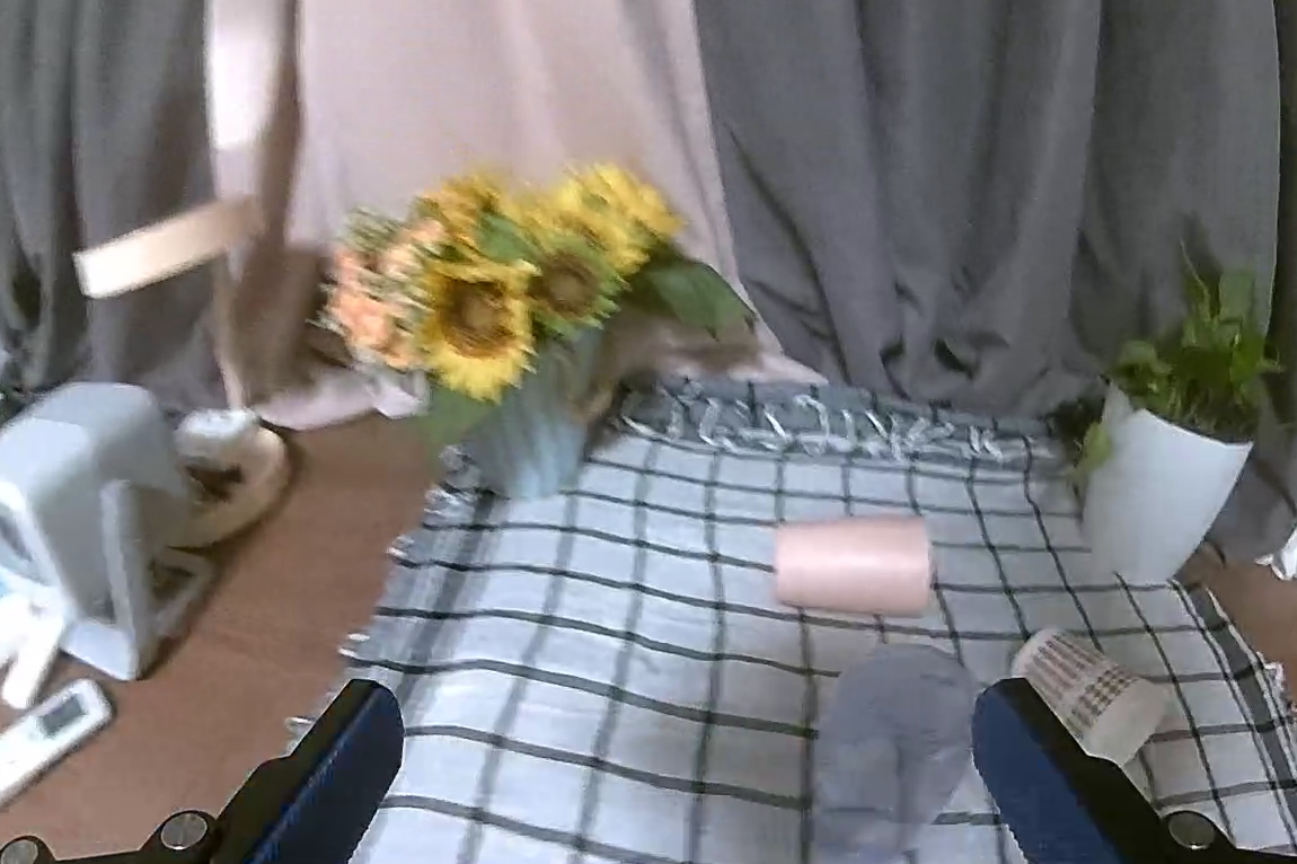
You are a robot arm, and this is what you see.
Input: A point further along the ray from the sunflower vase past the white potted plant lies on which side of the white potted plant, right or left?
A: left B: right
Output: B: right
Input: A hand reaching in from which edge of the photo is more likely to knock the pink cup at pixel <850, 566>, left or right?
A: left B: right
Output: B: right
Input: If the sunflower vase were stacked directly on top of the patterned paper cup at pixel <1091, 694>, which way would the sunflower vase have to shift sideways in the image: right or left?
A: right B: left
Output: A: right
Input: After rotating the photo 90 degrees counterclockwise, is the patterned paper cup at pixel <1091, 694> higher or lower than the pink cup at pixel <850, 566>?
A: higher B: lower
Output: A: higher
